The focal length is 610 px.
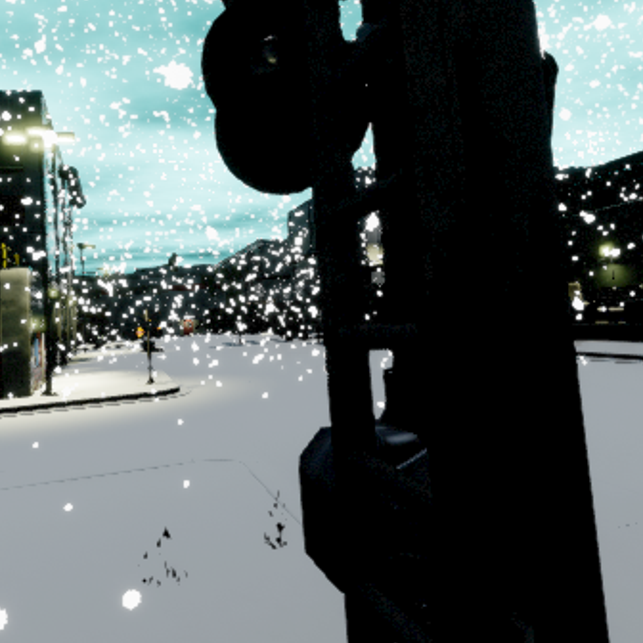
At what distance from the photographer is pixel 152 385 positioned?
23.9m

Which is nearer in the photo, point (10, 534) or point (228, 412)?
point (10, 534)

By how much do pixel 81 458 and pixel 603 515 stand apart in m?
9.82

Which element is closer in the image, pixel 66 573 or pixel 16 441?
pixel 66 573

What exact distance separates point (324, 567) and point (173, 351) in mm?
53581

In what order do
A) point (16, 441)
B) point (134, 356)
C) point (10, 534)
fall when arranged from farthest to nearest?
point (134, 356) → point (16, 441) → point (10, 534)

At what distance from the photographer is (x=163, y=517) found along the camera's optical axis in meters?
7.83

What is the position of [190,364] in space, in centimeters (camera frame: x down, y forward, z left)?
(238, 3719, 795)

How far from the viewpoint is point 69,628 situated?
5.18 metres

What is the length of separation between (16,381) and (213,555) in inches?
775

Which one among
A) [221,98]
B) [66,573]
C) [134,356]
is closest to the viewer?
[221,98]

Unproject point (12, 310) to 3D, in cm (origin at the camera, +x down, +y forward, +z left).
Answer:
(-51, 2309, 1182)

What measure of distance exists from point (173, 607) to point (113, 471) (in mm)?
5309

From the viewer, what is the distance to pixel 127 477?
9953mm

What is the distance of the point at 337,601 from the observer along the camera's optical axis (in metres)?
5.34

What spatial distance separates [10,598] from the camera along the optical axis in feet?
19.1

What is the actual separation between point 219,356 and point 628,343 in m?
25.5

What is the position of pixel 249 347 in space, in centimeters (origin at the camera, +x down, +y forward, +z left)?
(188, 5199, 613)

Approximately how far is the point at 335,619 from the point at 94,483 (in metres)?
5.92

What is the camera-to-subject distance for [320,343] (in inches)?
1961

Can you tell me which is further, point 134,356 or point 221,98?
point 134,356

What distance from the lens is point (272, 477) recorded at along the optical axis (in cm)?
921

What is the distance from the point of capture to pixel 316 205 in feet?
7.84
